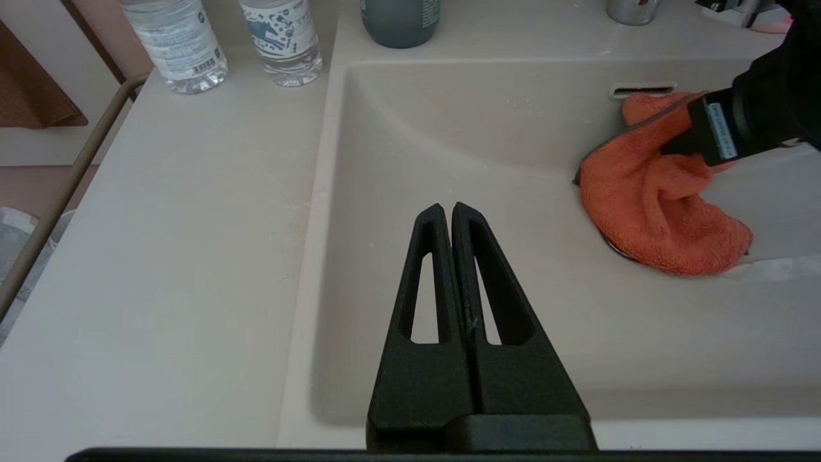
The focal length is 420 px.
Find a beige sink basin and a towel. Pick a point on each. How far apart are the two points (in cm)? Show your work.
Beige sink basin: at (688, 351), depth ≈ 36.1 cm
Towel: at (659, 223), depth ≈ 37.9 cm
Gap across the image ≈ 11.4 cm
Depth gap = 37.9 - 36.1 = 1.8 cm
Straight-line distance = sqrt(gap across the image^2 + depth gap^2) = sqrt(11.4^2 + 1.8^2) = 11.5 cm
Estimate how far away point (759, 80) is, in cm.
29.0
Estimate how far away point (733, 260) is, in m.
0.385
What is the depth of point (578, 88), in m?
0.410
